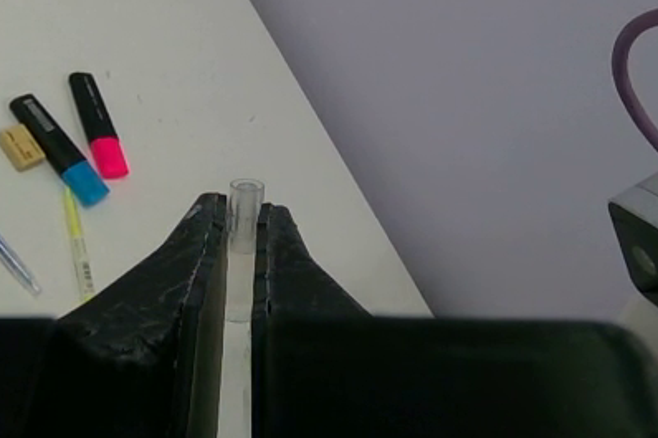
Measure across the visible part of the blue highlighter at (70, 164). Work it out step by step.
Physical size ≈ 10.5 cm
Endpoints: (18, 98), (99, 200)
Apparent size = √((99 − 18)² + (200 − 98)²) = 130 px
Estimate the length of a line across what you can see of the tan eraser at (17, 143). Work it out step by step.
Physical size ≈ 3.5 cm
Endpoints: (7, 129), (33, 165)
Apparent size = √((33 − 7)² + (165 − 129)²) = 44 px
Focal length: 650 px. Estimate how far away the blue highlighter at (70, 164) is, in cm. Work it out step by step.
Distance = focal length × physical size ÷ apparent size = 650 × 10.5 ÷ 130 = 52.5 cm
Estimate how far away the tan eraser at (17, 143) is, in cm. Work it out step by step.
Distance = focal length × physical size ÷ apparent size = 650 × 3.5 ÷ 44 = 51.7 cm
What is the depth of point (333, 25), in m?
0.841
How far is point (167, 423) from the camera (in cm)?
5.8
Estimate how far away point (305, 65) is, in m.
0.875
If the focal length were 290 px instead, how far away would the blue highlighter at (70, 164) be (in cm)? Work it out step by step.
Distance = focal length × physical size ÷ apparent size = 290 × 10.5 ÷ 130 = 23.4 cm
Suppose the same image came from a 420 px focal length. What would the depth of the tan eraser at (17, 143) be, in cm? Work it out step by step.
Distance = focal length × physical size ÷ apparent size = 420 × 3.5 ÷ 44 = 33.4 cm
